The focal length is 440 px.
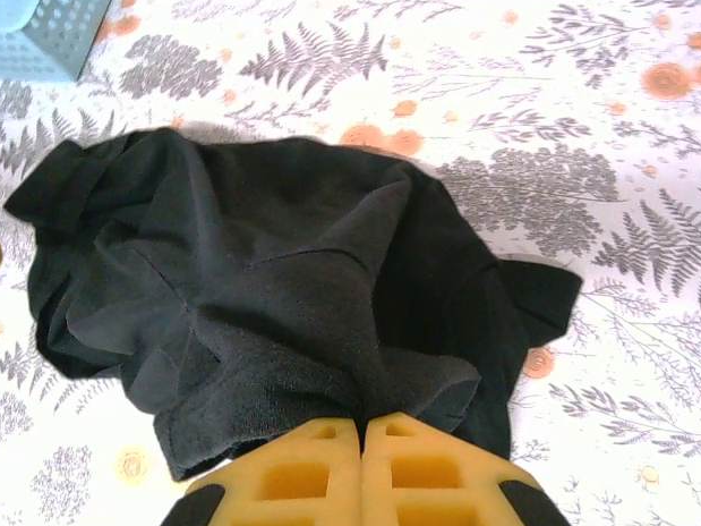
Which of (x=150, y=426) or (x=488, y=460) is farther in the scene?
(x=150, y=426)

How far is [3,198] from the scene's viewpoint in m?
0.461

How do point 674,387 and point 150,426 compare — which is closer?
point 674,387

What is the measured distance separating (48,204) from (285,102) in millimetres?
232

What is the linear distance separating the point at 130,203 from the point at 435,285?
26.7 cm

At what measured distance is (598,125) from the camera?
39.0 centimetres

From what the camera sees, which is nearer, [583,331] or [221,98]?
[583,331]

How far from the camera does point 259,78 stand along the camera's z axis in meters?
0.462

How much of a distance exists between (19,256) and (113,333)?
0.202 metres

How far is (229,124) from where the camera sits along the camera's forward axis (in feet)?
1.474

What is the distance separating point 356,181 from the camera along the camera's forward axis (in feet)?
1.274

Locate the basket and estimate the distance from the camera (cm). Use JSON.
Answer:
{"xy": [34, 30], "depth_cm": 43.5}

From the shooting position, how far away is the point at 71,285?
365mm

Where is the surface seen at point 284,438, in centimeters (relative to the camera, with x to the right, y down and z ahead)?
(-1.2, 3.1, 7.8)

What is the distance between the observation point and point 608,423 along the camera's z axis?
31.5 cm

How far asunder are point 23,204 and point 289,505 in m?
0.403

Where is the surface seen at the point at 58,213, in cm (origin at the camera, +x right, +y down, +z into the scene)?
(-24.1, -4.1, 36.2)

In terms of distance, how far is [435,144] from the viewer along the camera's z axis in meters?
0.408
